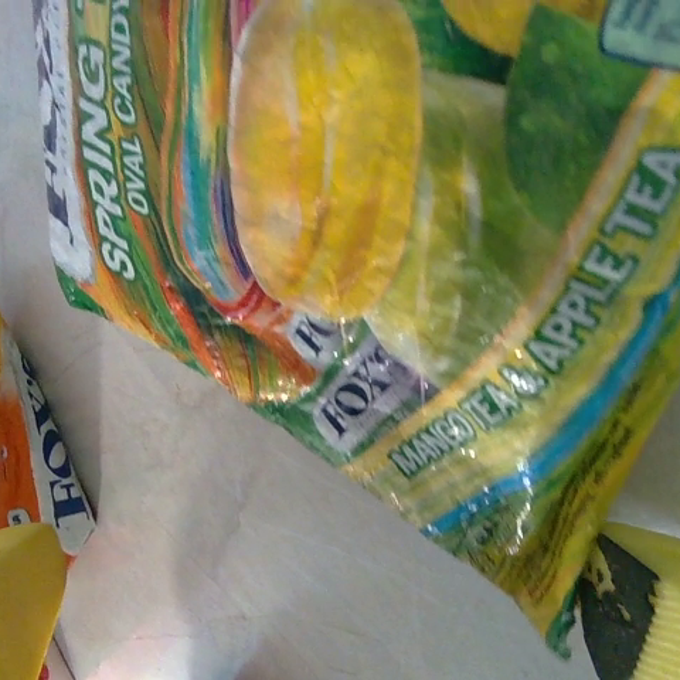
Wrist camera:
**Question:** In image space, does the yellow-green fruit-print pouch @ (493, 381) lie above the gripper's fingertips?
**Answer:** Yes

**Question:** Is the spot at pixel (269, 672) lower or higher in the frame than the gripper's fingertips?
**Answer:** Lower

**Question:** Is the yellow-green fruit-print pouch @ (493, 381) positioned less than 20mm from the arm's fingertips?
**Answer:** No

